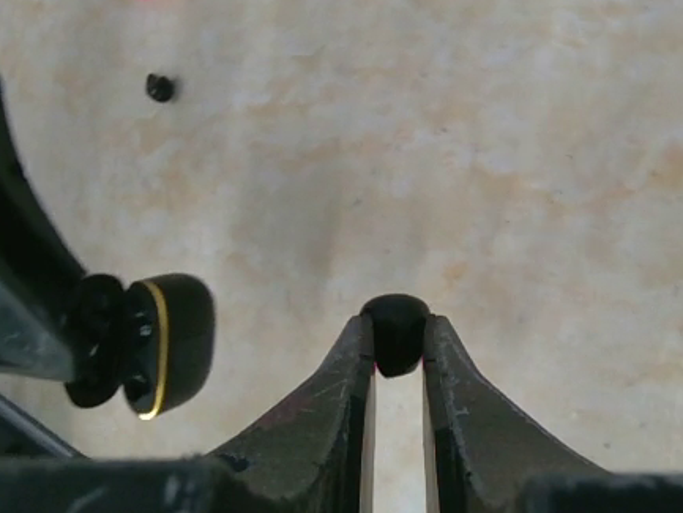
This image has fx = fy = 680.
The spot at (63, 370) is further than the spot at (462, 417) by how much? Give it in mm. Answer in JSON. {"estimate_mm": 161}
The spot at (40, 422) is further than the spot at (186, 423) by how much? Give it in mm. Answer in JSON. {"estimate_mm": 118}
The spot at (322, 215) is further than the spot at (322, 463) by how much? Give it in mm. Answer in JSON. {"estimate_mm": 312}
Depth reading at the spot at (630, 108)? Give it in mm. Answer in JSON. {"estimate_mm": 277}
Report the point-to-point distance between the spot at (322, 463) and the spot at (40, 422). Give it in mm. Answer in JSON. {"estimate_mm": 564}
